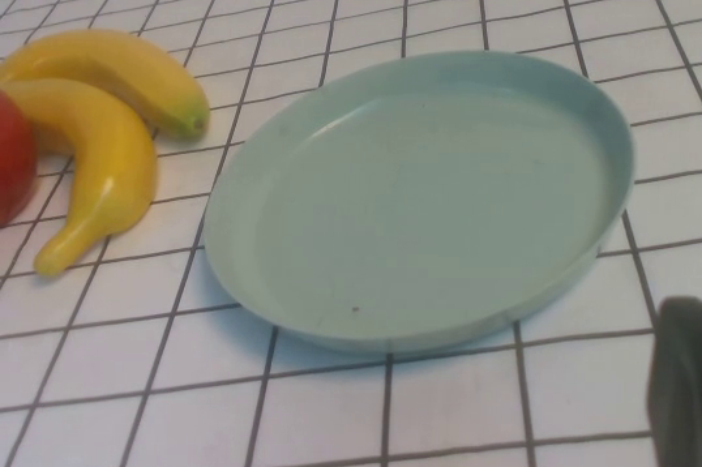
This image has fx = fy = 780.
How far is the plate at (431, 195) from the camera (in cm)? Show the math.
Real size ≈ 17.9 cm
Opposite edges: (208, 256), (632, 150)
Size in the image = √((632 - 208)² + (256 - 150)²) = 437 px
Depth = focal length × real size / size in the image = 780 × 17.9 / 437 = 31.9 cm
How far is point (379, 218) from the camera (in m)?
0.339
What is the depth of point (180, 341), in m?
0.313
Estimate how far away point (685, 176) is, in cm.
32.4
